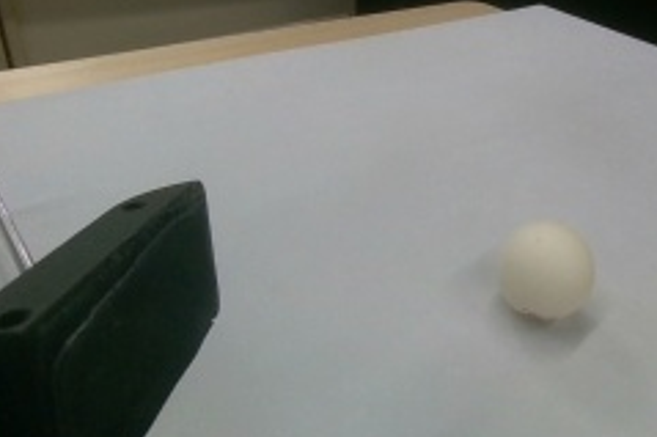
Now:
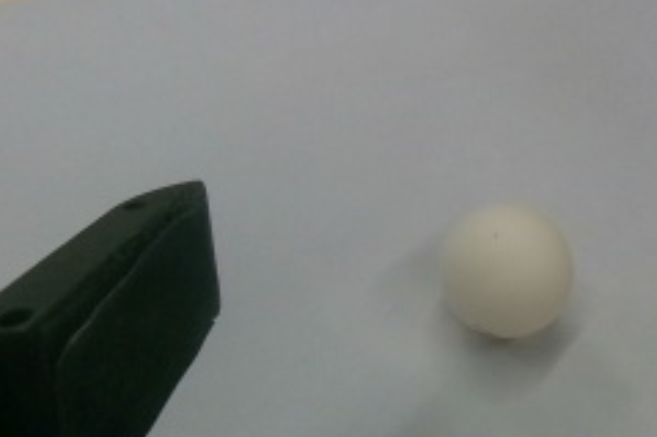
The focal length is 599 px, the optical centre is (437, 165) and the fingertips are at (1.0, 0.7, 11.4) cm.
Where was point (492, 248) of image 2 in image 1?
[536, 248]
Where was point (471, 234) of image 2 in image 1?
[519, 240]
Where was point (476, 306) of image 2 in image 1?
[525, 291]
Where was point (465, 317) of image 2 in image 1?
[516, 303]
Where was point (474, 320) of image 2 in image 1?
[522, 304]
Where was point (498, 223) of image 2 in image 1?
[540, 233]
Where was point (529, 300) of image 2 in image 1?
[564, 287]
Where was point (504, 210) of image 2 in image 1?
[543, 226]
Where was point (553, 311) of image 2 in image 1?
[581, 300]
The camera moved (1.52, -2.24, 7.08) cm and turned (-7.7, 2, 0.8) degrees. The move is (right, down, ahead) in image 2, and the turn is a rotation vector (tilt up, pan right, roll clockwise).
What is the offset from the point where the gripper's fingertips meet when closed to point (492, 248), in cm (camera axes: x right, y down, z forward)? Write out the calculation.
Match in image 1: (536, 248)
Lens distortion: small
Corrected for the turn = (536, 248) rotated by (7.7, -2, -0.8) degrees = (514, 166)
Parallax in y = 166 - 248 = -82 px
Pixels from centre = 166 - 165 = 1 px
Depth = (focal length * move down - pixels from centre * move ahead) / parallax = (599 * (-2.24) - 1 * 7.08) / (-82) = (-1341.76 - 7.08) / (-82) = -1348.84 / (-82) = 16.4 cm
Right of the camera = (x - centre x) * depth / focal length = (492 - 437) * 16.4 / 599 = 1.5 cm
Down from the camera = (y - centre y) * depth / focal length = (248 - 165) * 16.4 / 599 = 2.3 cm
From the fingertips = (right, down, depth) - fingertips = (1.5, 2.3, 16.4) - (1.0, 0.7, 11.4) = (0.5, 1.6, 5.0) cm
If I closed now, would that point be between the fingertips? no
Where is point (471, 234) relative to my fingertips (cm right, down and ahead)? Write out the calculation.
Match in image 1: (519, 240)
Lens distortion: small
Corrected for the turn = (519, 240) rotated by (7.7, -2, -0.8) degrees = (498, 158)
Parallax in y = 158 - 234 = -76 px
Pixels from centre = 158 - 165 = -7 px
Depth = (focal length * move down - pixels from centre * move ahead) / parallax = (599 * (-2.24) - (-7) * 7.08) / (-76) = (-1341.76 - (-49.56)) / (-76) = -1292.2 / (-76) = 17.0 cm
Right of the camera = (x - centre x) * depth / focal length = (471 - 437) * 17.0 / 599 = 1.0 cm
Down from the camera = (y - centre y) * depth / focal length = (234 - 165) * 17.0 / 599 = 2.0 cm
From the fingertips = (right, down, depth) - fingertips = (1.0, 2.0, 17.0) - (1.0, 0.7, 11.4) = (0.0, 1.3, 5.6) cm
If I closed now, would that point be between the fingertips? no
